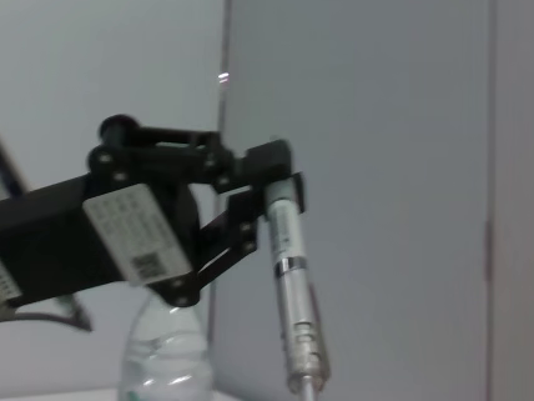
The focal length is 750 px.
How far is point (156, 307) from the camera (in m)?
0.476
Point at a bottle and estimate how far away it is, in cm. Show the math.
Pixel: (165, 360)
Edge pixels: (126, 346), (207, 346)
Apparent span = 207 - 126 = 81 px
Physical span ≈ 5.1 cm
Distance = focal length · physical span / apparent span = 750 · 5.1 / 81 = 47.2 cm
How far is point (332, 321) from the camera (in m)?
0.765
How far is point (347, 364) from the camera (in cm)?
74.1
